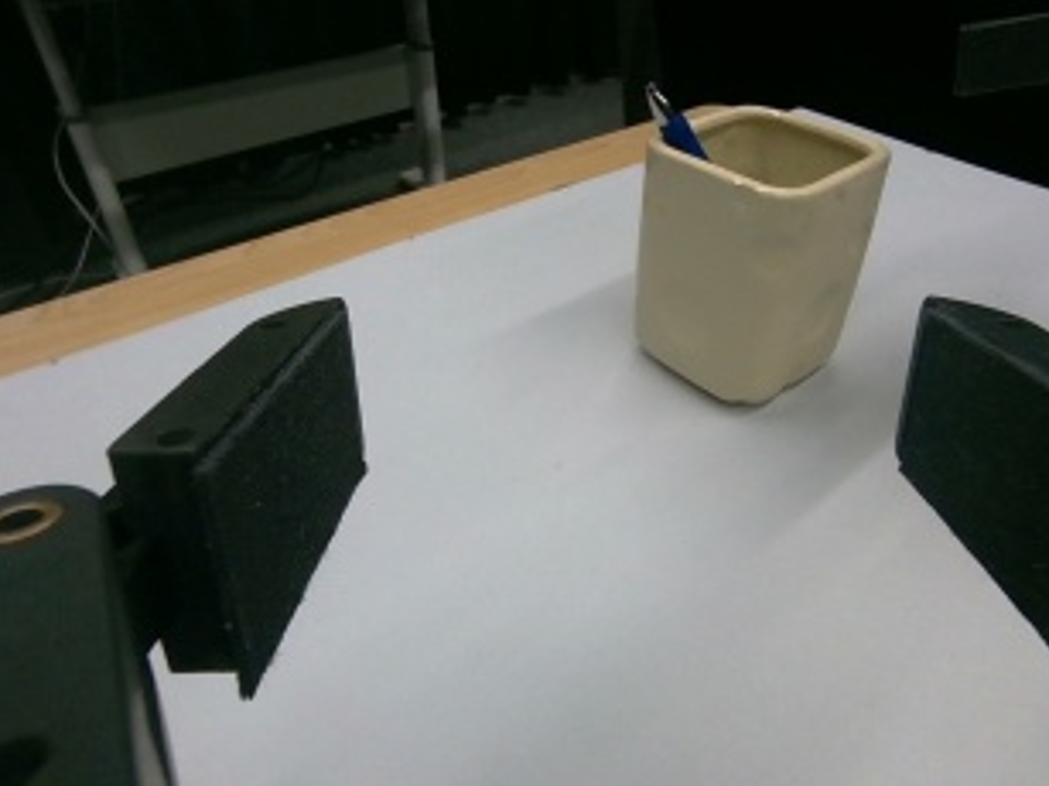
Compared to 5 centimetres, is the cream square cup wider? yep
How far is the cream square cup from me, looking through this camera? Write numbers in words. twenty-eight centimetres
